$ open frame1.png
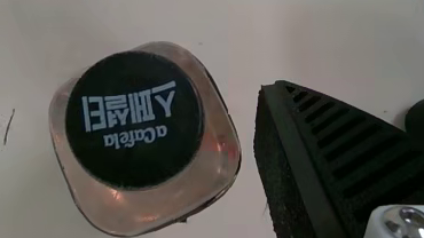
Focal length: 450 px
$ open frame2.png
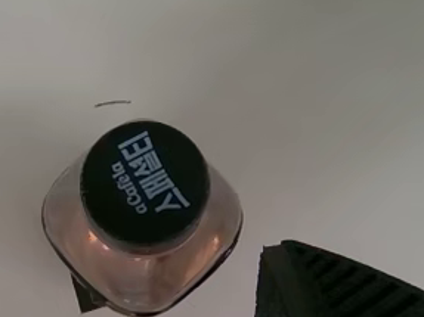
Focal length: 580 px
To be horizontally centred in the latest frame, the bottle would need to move right.
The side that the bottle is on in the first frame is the left.
